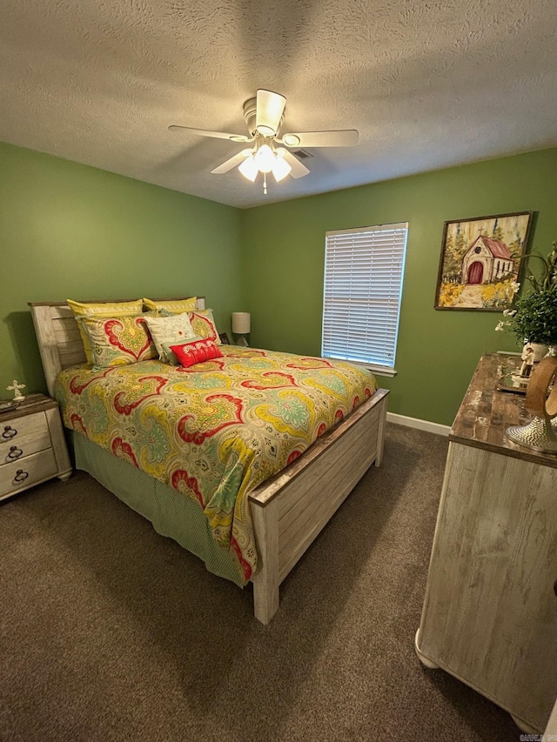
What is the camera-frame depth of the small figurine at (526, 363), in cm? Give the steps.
Edges: (529, 344), (523, 378)
Actual size across the view ≈ 18.6 cm
Size in the image = √((529 − 523)² + (378 − 344)²) = 35 px
Focal length ≈ 300 px
Depth = focal length × actual size / size in the image = 300 × 18.6 / 35 = 159.4 cm
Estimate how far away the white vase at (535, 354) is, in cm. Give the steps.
Edges: (522, 353), (547, 353)
Actual size across the view ≈ 14.0 cm
Size in the image = 547 − 522 = 25 px
Depth = focal length × actual size / size in the image = 300 × 14.0 / 25 = 168.0 cm
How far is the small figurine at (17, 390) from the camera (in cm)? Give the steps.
Edges: (16, 380), (16, 401)
Actual size across the view ≈ 15.3 cm
Size in the image = 401 − 380 = 21 px
Depth = focal length × actual size / size in the image = 300 × 15.3 / 21 = 218.6 cm
